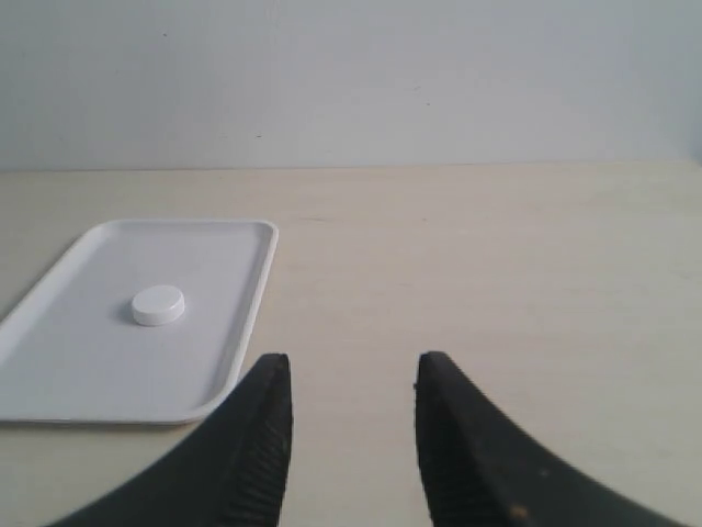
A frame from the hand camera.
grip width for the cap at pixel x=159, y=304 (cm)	4.0
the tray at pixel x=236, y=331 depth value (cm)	41.7
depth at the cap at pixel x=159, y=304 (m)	0.433
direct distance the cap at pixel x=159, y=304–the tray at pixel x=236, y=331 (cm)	6.9
